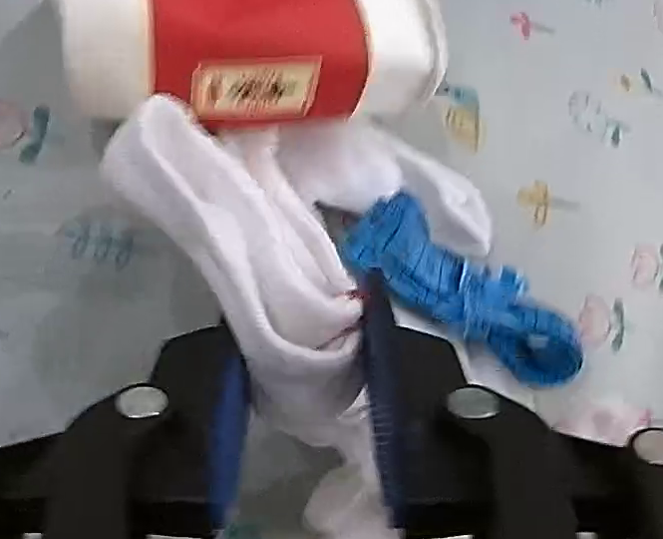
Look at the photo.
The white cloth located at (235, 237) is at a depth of 10.9 centimetres.
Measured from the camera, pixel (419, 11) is 13.8 centimetres away.
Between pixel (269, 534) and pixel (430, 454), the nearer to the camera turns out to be pixel (430, 454).
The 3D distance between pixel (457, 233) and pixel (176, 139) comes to 8.0 centimetres.
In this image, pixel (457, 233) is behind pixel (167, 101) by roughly 5.0 centimetres.
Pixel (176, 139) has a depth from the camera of 10.7 centimetres.
